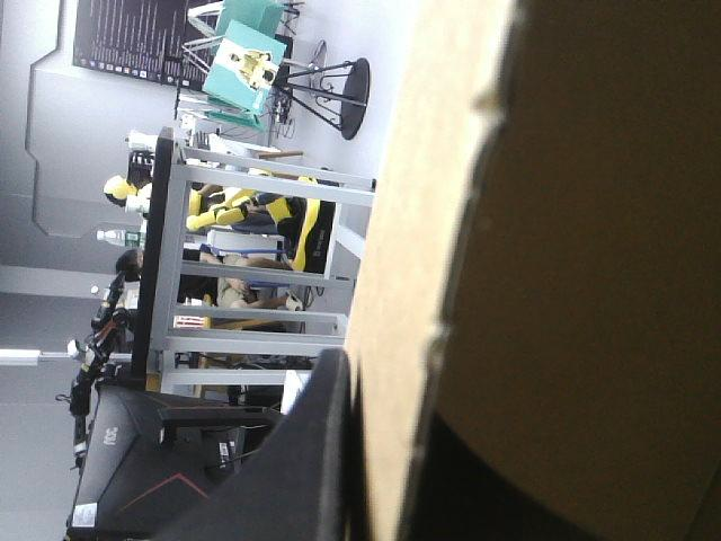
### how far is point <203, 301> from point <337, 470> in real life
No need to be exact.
360 centimeters or so.

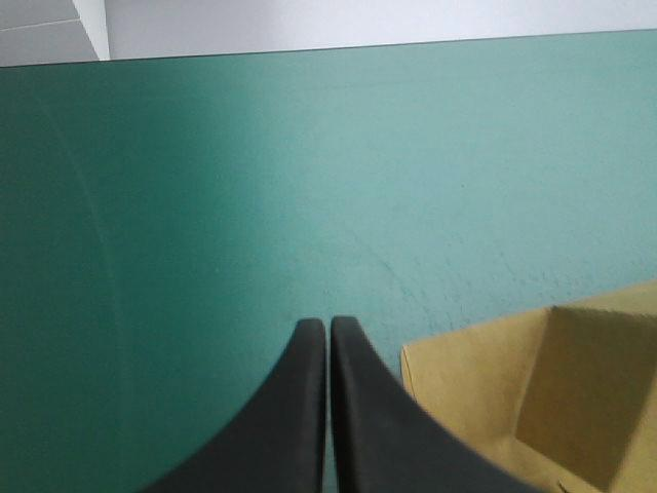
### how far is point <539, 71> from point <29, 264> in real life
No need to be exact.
51 centimeters or so.

